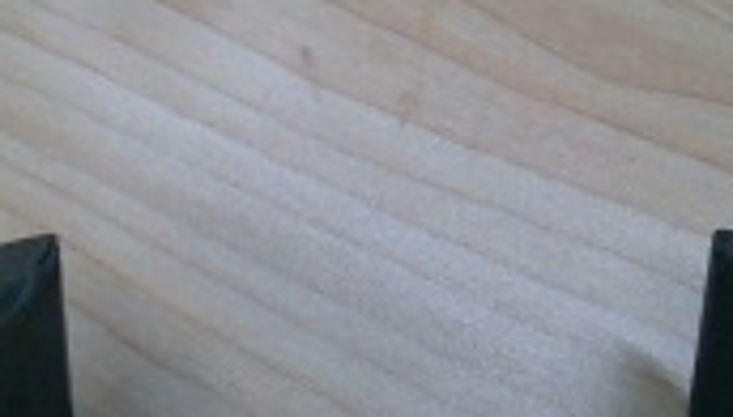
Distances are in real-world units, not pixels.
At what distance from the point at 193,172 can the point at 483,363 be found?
0.04 metres

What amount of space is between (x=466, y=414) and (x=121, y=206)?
0.165ft

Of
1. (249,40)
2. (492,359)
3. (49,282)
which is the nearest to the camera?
(49,282)

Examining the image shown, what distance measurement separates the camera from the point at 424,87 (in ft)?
0.43

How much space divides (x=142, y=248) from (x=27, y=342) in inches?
1.53

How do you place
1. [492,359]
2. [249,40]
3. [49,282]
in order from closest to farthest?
[49,282]
[492,359]
[249,40]

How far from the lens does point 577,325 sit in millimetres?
113

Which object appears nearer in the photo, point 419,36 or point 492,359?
point 492,359

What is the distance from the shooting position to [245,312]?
11.1 cm

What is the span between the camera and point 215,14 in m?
0.14

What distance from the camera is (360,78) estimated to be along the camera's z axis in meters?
0.13

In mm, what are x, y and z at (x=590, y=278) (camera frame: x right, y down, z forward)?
(27, 9, 116)

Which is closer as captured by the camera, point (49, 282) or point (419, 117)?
point (49, 282)

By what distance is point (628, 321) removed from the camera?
0.11 meters

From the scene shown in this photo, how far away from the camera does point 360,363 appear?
4.27 inches

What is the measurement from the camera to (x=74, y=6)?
13.5 centimetres

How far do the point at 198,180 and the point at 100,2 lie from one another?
35 millimetres

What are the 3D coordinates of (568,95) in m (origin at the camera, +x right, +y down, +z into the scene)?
(0.028, -0.016, 0.130)

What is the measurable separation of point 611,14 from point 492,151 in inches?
1.23

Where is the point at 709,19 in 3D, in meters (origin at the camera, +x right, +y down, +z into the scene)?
(0.050, -0.028, 0.139)

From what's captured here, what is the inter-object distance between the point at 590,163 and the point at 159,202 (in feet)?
0.19

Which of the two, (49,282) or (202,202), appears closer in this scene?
(49,282)

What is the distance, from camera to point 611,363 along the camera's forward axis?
110 millimetres
